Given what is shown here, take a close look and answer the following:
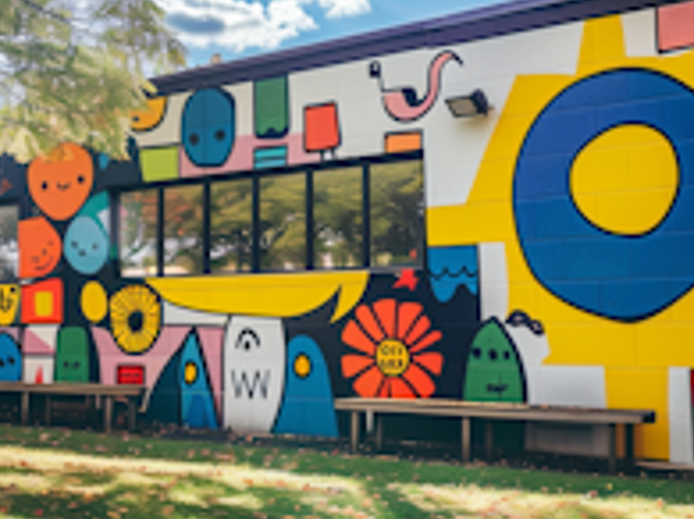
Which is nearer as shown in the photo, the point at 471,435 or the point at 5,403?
the point at 471,435

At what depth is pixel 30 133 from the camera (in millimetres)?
9481

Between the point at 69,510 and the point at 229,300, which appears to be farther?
the point at 229,300

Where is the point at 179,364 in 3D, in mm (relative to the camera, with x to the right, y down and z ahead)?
(-2294, 1405, 14017)

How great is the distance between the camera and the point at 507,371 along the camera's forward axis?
11660 mm

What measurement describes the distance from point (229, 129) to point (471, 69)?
3491mm

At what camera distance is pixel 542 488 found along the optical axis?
929 cm

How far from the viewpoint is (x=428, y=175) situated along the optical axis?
12.3 metres

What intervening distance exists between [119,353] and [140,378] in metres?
0.52

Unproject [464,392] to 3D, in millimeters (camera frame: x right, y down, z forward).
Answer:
(1237, 1465, 11908)

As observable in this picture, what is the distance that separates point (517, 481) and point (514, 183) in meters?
3.49

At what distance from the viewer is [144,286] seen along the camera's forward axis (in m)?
14.4

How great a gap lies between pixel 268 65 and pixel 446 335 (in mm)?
4221

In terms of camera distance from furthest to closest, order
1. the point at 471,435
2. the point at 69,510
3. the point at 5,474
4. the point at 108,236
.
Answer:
the point at 108,236 → the point at 471,435 → the point at 5,474 → the point at 69,510

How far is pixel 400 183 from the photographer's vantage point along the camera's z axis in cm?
1264

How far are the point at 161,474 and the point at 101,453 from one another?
77.9 inches

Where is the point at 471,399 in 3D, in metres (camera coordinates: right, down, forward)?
(1.31, 1.54, 11.86)

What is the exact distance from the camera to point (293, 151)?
13.3 meters

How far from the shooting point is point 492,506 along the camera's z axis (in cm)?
830

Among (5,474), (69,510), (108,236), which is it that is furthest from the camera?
(108,236)

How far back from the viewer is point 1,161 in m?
16.0

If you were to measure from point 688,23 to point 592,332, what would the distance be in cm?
322

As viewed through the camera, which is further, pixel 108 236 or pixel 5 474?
pixel 108 236
